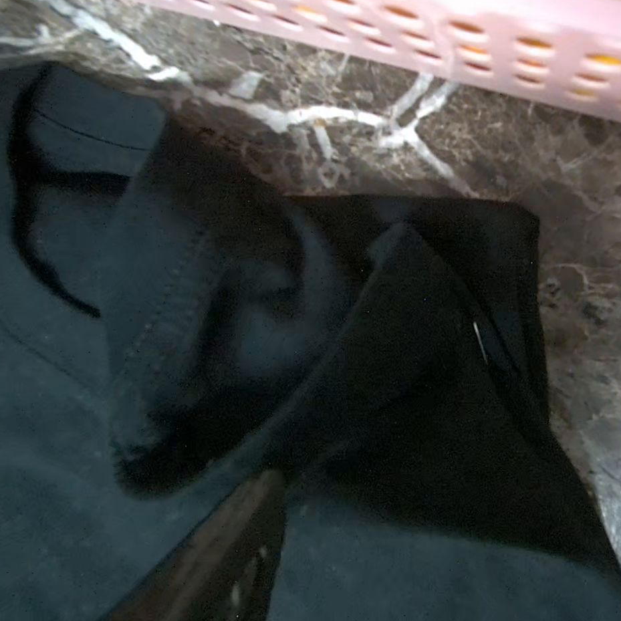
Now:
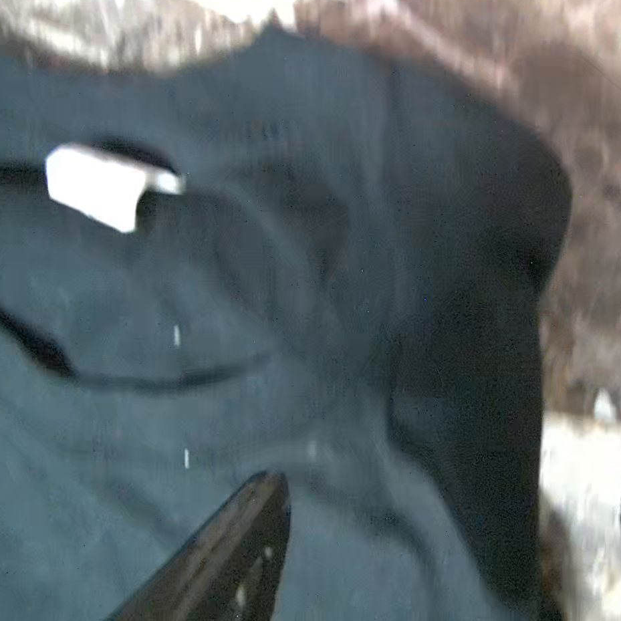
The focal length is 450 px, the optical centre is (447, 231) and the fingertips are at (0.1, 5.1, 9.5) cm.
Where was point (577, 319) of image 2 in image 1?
[554, 418]
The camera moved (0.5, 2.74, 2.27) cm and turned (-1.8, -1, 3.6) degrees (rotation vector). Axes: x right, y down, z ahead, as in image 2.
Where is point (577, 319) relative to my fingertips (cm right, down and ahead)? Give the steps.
Same point in image 1: (554, 418)
Lens distortion: small, but non-square pixels can throw off triangulation
Depth ≈ 12.7 cm
Right of the camera ≈ 3.7 cm
Down from the camera ≈ 2.3 cm
Offset = (right, down, depth) - fingertips = (3.7, 2.3, 12.7) - (0.1, 5.1, 9.5) = (3.6, -2.8, 3.2) cm
If I closed now, would that point be between the fingertips? no
